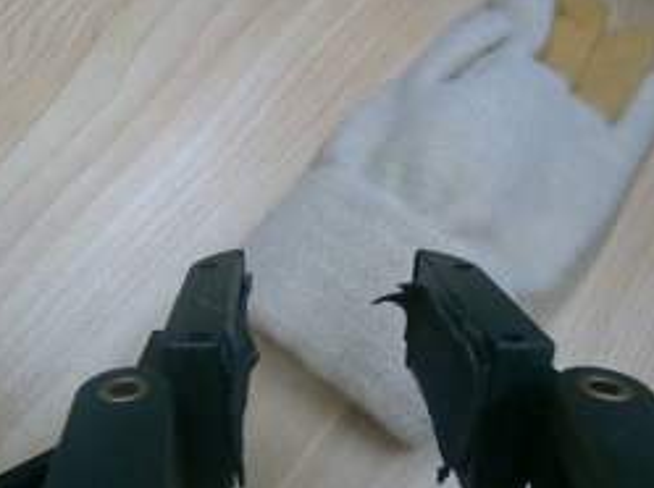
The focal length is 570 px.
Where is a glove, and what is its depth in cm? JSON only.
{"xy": [474, 169], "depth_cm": 18.0}
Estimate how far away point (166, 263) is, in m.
0.17
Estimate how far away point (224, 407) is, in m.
0.08
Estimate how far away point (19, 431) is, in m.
0.15
